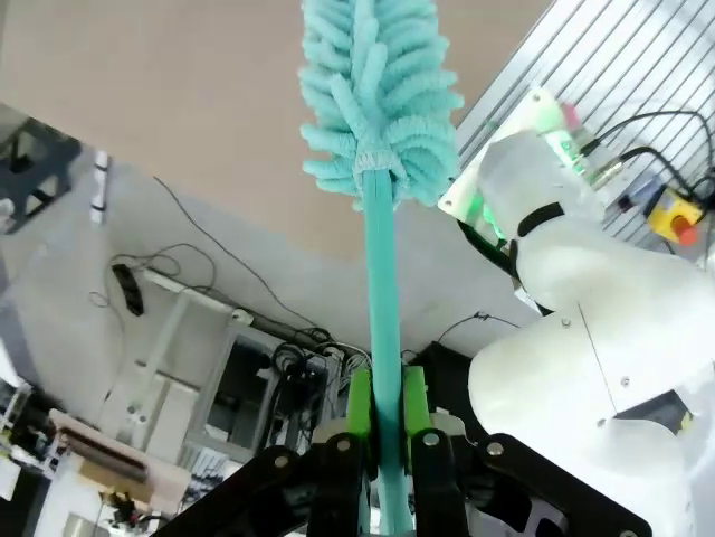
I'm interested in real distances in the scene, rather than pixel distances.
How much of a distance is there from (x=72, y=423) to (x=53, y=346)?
6.241ft

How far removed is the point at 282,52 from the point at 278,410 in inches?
67.20

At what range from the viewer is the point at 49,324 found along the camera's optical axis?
236.5 centimetres

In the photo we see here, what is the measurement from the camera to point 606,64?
0.434 m

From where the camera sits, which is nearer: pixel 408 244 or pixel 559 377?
pixel 559 377

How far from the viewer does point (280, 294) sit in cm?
183.0

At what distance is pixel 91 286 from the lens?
197.6 centimetres

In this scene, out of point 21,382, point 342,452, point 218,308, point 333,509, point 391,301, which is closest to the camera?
point 333,509

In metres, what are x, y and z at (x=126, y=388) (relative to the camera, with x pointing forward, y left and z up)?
(2.804, 1.896, -0.909)

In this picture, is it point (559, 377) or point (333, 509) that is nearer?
point (333, 509)

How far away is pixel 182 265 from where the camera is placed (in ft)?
5.816

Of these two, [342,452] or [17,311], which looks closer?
[342,452]

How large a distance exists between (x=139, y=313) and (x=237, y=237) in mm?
909

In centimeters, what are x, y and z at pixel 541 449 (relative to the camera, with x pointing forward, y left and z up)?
(29.0, -14.7, -14.2)

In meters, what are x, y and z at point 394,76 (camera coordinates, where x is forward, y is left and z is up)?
(0.139, -0.012, 0.074)

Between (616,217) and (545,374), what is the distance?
445 millimetres

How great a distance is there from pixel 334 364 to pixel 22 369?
3.635m

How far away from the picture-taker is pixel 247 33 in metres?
0.346

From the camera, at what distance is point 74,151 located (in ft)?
4.432

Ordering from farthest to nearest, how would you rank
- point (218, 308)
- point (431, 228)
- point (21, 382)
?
point (21, 382), point (218, 308), point (431, 228)

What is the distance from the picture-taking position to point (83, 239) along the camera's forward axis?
1729 millimetres

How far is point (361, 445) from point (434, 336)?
1.795m

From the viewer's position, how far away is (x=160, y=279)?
1.814 metres
